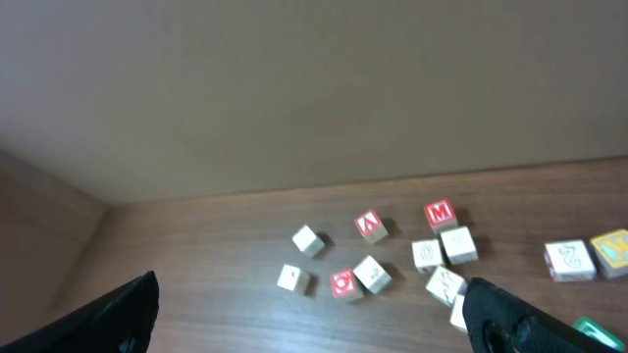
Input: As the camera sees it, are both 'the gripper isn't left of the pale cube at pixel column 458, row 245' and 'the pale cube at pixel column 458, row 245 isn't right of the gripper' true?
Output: no
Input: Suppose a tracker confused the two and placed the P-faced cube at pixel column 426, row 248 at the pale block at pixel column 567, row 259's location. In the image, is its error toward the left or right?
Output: right
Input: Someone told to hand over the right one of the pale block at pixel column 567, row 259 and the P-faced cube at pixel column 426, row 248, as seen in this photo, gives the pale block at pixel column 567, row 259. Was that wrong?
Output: no
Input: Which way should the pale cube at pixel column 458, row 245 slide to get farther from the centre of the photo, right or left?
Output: right
